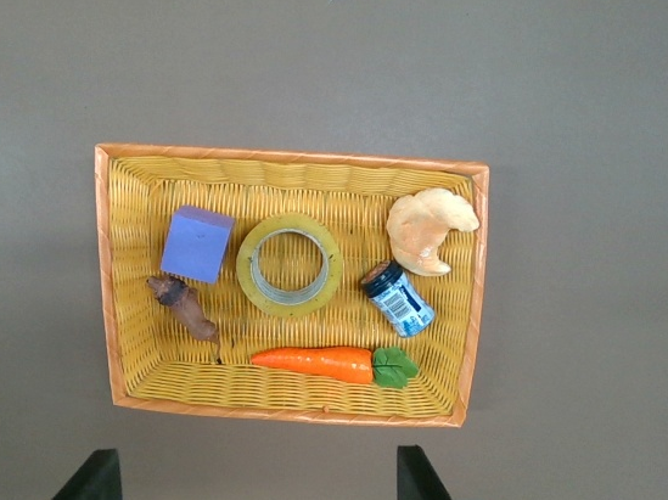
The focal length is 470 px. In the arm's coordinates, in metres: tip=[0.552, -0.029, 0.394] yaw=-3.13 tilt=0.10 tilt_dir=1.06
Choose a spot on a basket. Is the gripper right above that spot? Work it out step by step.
Basket: pixel (164, 371)
Where the gripper would land: (295, 266)
Gap right in the picture ≈ -0.155 m
Gap up in the picture ≈ -0.121 m
Picture right, in the arm's axes = (cos(yaw), sin(yaw)) = (cos(-3.13), sin(-3.13)) = (-1.000, -0.012)
Picture up, in the arm's axes = (-sin(yaw), cos(yaw)) = (0.012, -1.000)
Move = gap right × picture right + gap up × picture up = -0.155 × (-1.000, -0.012) + (-0.121) × (0.012, -1.000) = (0.154, 0.123) m
Target = tip + move = (0.552, -0.029) + (0.154, 0.123) = (0.706, 0.094) m
Distance to move = √(0.154² + 0.123²) = 0.197 m
Lined up (within 0.02 m)? 0.197 ≥ 0.02, so no
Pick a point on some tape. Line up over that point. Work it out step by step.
Tape: pixel (276, 302)
Where the gripper would land: (295, 266)
Gap right in the picture ≈ -0.018 m
Gap up in the picture ≈ -0.031 m
Picture right, in the arm's axes = (cos(yaw), sin(yaw)) = (cos(-3.13), sin(-3.13)) = (-1.000, -0.012)
Picture up, in the arm's axes = (-sin(yaw), cos(yaw)) = (0.012, -1.000)
Move = gap right × picture right + gap up × picture up = -0.018 × (-1.000, -0.012) + (-0.031) × (0.012, -1.000) = (0.018, 0.031) m
Target = tip + move = (0.552, -0.029) + (0.018, 0.031) = (0.570, 0.002) m
Distance to move = √(0.018² + 0.031²) = 0.036 m
Lined up before moving (within 0.02 m)? 0.036 ≥ 0.02, so no
